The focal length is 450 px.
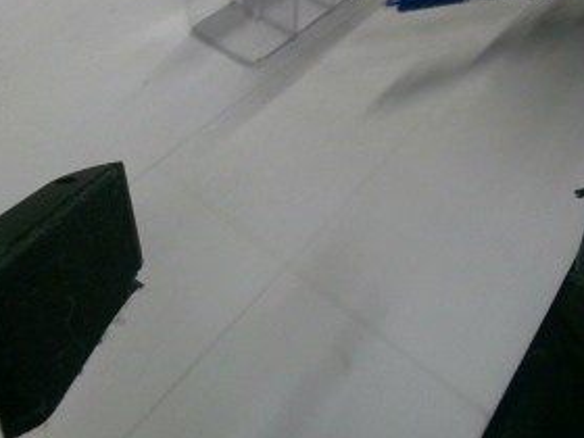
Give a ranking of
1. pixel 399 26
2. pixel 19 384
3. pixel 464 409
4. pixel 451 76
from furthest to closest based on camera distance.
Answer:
pixel 399 26, pixel 451 76, pixel 464 409, pixel 19 384

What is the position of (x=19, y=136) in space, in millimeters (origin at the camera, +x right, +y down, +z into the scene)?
(-146, -44, 255)

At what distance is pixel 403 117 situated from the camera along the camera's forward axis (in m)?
0.265

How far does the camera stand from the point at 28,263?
6.6 cm

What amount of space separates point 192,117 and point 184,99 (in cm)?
1.7

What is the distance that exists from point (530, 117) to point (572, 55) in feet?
0.262

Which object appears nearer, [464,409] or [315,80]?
[464,409]

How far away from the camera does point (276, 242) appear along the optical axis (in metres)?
0.219

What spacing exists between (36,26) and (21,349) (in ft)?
1.014

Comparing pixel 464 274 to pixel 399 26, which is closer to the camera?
pixel 464 274

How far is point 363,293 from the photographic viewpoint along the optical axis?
0.205 m

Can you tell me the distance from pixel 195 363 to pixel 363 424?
0.237 feet

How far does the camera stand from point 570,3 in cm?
33.8

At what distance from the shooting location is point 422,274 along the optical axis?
21.0 centimetres

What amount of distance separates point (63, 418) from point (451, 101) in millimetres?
257

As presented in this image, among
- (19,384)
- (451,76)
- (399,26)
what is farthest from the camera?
(399,26)

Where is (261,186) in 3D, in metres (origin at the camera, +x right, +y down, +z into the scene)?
(-0.015, -0.017, 0.238)

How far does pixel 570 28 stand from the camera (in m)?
0.320

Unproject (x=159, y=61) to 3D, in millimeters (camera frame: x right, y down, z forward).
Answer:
(-82, -98, 290)

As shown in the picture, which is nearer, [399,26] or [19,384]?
[19,384]

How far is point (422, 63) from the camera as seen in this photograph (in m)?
0.293

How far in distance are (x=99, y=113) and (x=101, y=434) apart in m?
0.172

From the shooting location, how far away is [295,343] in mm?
193
